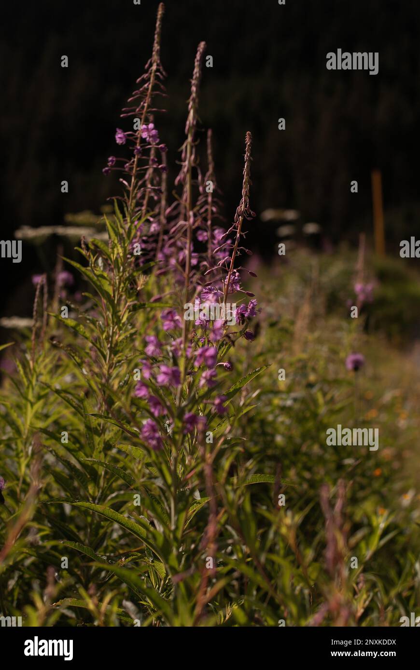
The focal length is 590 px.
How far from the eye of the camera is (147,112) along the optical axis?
6.77ft

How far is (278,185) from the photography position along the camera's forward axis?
1558 centimetres

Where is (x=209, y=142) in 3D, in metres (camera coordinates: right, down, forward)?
(0.00, -0.79, 2.42)

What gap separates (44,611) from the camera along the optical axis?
985mm

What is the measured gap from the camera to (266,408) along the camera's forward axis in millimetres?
3320

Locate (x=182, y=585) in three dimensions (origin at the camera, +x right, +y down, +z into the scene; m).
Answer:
(-0.06, 0.52, 1.22)

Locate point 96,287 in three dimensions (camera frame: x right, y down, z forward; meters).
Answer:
(-0.37, -0.16, 1.93)

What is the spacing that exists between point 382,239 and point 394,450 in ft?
37.6

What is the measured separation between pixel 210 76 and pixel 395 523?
17.5 m

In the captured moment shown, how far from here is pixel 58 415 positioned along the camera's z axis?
224cm

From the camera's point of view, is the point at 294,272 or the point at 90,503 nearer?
the point at 90,503

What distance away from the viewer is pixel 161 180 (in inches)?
125

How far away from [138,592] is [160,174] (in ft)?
15.3

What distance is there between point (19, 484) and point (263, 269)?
36.1ft

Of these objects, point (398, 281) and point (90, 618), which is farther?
point (398, 281)

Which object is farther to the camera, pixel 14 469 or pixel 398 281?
pixel 398 281

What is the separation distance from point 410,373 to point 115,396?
256 inches

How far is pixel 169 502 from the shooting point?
1.42m

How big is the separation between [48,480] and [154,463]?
3.79 feet

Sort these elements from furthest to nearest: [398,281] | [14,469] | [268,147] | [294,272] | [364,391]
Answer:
[268,147] > [398,281] > [294,272] > [364,391] > [14,469]

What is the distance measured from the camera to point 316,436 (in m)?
3.14

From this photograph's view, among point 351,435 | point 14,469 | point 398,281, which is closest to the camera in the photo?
point 14,469

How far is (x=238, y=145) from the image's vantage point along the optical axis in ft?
45.7
